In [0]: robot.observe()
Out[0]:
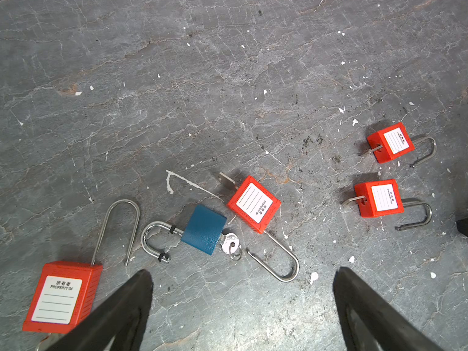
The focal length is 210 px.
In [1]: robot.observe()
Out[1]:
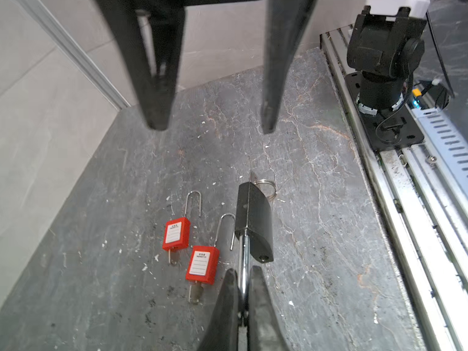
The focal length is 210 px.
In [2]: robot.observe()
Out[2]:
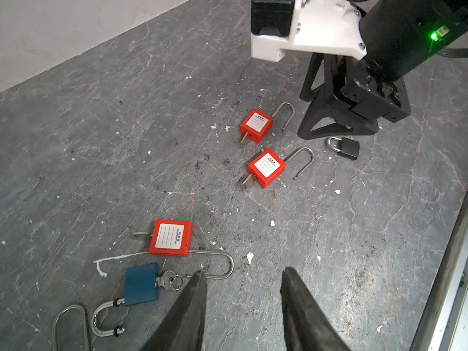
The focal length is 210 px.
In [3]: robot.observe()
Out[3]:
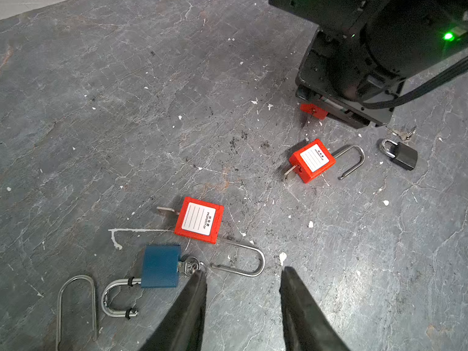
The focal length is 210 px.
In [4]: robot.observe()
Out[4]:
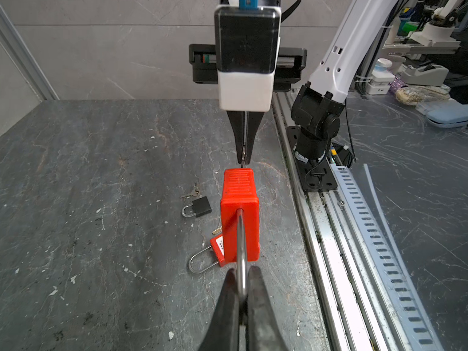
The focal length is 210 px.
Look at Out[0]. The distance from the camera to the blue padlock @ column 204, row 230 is 21 cm.
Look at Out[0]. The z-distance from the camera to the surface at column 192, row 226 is 21 cm.
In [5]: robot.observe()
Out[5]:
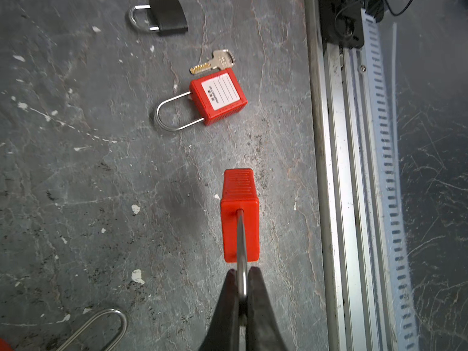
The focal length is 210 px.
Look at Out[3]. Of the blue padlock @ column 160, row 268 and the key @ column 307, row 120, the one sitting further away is the key.
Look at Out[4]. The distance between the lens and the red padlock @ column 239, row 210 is 11 cm.
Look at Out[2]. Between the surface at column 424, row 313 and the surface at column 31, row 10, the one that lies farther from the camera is the surface at column 31, row 10.
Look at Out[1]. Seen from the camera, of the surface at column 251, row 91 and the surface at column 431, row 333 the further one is the surface at column 251, row 91.
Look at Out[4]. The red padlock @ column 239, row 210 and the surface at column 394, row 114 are 69 cm apart.
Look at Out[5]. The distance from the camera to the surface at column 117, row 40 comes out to 19 cm.
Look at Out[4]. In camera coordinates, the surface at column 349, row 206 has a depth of 38 cm.
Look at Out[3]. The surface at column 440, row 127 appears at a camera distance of 32 cm.
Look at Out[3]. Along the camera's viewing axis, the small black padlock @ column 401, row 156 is 28 cm out.
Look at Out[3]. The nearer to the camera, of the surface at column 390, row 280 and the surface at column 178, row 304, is the surface at column 178, row 304.
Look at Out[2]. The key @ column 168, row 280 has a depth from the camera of 26 cm.
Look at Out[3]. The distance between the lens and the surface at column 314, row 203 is 26 cm.
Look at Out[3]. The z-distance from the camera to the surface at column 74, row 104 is 29 cm.
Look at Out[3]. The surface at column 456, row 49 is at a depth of 10 cm.
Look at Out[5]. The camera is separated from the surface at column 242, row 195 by 11 cm.
